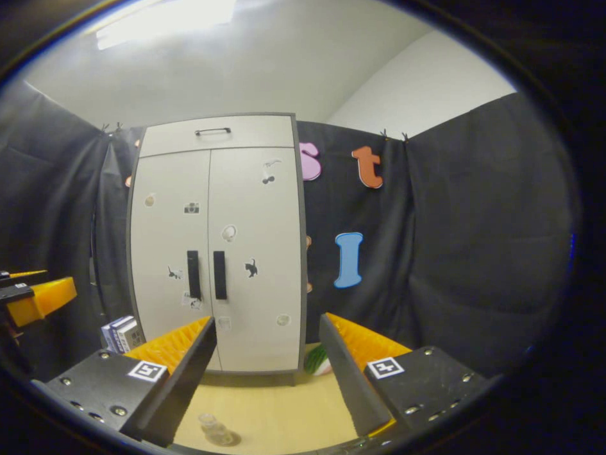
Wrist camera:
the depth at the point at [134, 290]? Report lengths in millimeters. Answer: 419 mm
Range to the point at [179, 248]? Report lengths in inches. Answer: 18.7 in
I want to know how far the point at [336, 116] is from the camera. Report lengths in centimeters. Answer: 224.0 cm
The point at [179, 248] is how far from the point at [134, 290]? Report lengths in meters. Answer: 0.219 m
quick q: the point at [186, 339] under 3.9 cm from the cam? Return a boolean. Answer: false
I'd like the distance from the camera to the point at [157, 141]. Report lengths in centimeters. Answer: 48.9 cm
